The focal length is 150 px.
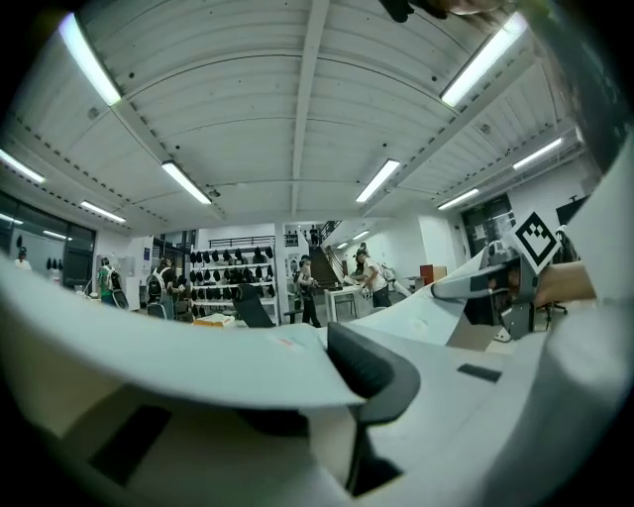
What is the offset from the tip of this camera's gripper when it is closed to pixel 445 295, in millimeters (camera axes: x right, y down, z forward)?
(157, 2, 43)

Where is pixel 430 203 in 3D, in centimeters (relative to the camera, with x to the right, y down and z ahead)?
(344.5, -148.9, 379.0)

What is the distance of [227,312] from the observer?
9.691 ft

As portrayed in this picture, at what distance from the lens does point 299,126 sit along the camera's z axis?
1.343 m

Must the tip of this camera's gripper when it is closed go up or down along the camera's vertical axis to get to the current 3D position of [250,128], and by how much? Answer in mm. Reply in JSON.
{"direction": "up", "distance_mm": 1579}

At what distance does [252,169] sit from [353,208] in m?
2.889

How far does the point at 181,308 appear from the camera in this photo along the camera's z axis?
2.632 m

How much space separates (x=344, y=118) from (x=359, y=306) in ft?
11.395

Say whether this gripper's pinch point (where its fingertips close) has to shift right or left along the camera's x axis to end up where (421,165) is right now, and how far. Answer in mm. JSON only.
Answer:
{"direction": "right", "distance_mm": 1753}

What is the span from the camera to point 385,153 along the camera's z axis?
204.1 cm

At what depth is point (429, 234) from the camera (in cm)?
357.7

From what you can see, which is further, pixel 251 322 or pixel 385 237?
pixel 385 237

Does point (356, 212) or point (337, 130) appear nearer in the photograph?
point (337, 130)

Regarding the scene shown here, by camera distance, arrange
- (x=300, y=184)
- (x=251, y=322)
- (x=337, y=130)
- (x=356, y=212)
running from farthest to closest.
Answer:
(x=356, y=212), (x=300, y=184), (x=337, y=130), (x=251, y=322)

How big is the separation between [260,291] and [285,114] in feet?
10.151

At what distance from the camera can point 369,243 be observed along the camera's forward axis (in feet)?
17.986

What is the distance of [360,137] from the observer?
1.727 meters

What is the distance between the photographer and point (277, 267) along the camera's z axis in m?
3.676

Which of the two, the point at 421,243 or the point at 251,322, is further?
the point at 421,243

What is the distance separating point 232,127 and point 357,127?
1.560m

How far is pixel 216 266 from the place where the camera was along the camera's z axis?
9.560 feet

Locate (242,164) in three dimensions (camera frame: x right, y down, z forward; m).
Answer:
(-1.193, -1.398, 2.039)

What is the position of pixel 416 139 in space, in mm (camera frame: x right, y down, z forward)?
(1475, -1685, 1655)

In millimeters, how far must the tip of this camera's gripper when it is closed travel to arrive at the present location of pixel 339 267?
5058

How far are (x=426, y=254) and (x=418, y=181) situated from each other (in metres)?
1.890

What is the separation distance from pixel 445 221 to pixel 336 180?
12.506 feet

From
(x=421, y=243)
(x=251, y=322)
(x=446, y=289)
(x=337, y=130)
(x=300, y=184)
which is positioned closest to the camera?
(x=446, y=289)
